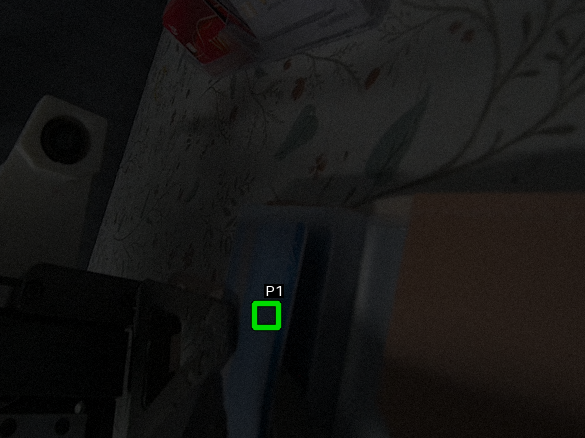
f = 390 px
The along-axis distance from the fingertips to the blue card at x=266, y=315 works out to 2.1 centimetres.
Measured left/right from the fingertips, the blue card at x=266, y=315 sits 0.6 centimetres to the right.
